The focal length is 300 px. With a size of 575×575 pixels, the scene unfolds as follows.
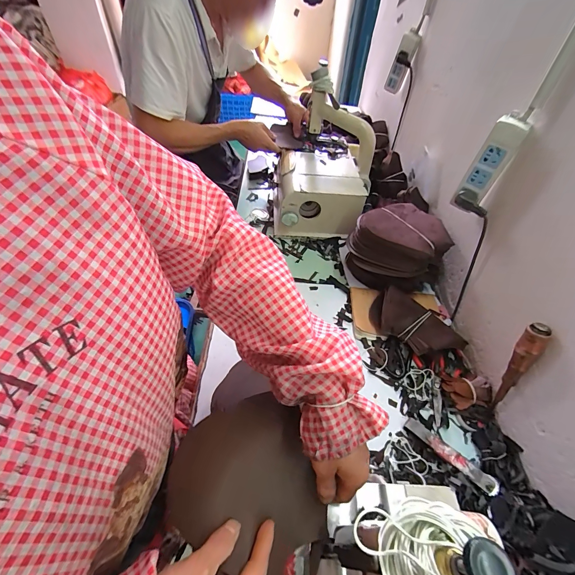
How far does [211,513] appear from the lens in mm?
310

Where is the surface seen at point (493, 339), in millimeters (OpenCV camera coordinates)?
(397, 99, 583)

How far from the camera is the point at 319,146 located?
3.051ft

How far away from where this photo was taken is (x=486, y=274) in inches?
24.78

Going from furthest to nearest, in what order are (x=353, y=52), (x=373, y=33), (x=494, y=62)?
1. (x=353, y=52)
2. (x=373, y=33)
3. (x=494, y=62)

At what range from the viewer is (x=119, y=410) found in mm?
227

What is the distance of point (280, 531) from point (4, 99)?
0.416 m

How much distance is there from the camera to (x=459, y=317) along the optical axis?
0.677 m

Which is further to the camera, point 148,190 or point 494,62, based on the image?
point 494,62

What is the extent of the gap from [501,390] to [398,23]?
4.357 ft

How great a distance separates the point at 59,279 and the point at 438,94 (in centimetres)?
103.1

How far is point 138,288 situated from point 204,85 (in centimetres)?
75.3

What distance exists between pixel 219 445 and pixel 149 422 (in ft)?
0.377

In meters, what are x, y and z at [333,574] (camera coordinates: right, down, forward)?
(0.046, 0.287, 0.303)

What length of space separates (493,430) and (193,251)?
22.87 inches

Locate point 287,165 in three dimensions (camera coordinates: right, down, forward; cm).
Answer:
(-0.1, -35.6, 88.2)

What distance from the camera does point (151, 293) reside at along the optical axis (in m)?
0.251

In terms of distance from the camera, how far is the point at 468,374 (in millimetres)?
616

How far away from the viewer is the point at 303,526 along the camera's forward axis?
12.70 inches

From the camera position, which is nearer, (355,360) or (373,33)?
(355,360)

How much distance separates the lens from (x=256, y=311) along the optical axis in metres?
0.326

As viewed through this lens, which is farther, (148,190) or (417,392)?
(417,392)

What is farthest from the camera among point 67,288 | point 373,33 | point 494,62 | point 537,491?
point 373,33
